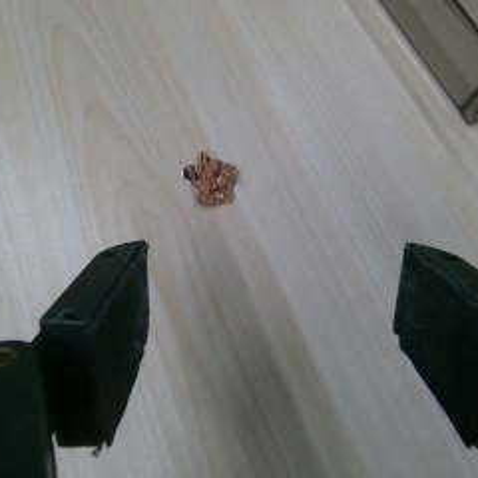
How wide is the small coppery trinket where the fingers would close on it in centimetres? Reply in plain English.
Best guess: 2.1 centimeters.
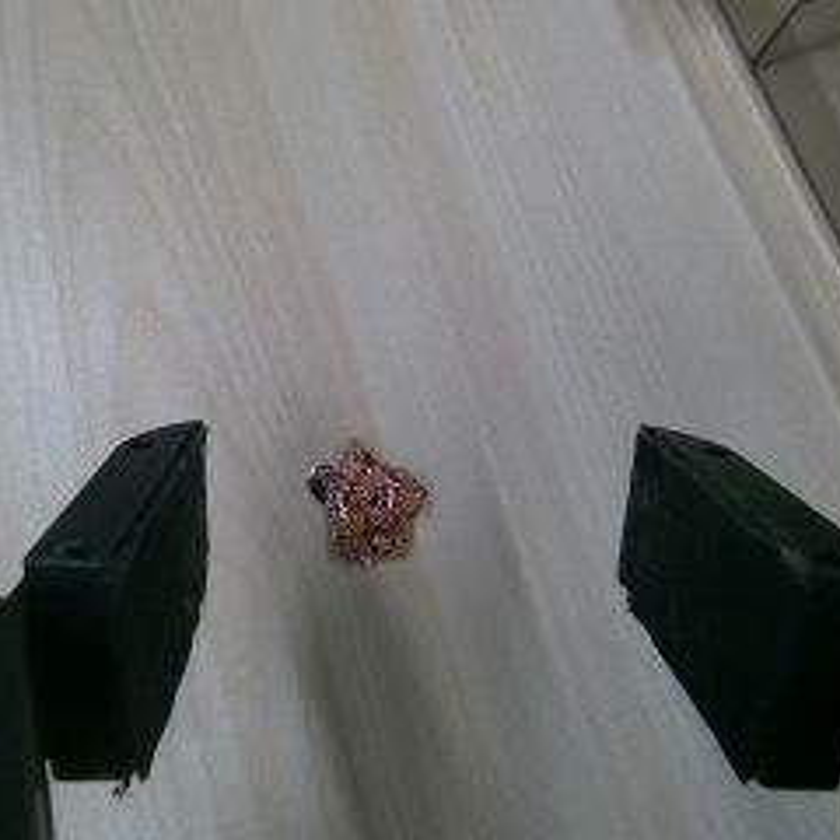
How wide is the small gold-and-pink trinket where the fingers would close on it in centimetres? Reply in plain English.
Best guess: 2.1 centimeters.
